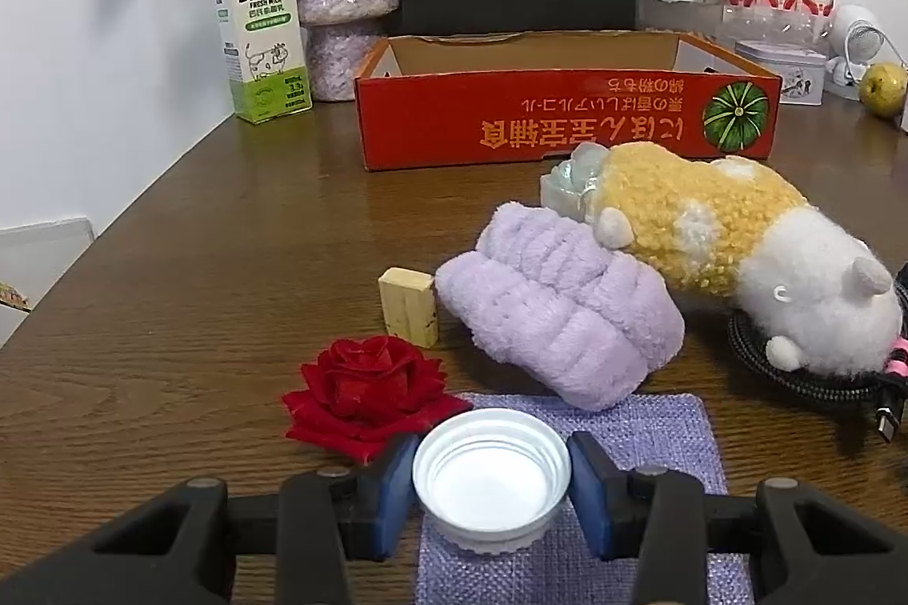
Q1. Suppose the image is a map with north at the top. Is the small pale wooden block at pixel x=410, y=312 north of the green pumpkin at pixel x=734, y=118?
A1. No.

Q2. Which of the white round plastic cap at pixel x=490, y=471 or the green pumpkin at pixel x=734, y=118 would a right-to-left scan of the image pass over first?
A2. The green pumpkin.

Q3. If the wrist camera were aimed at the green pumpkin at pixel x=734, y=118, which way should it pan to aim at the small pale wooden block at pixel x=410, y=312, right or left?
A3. Left.

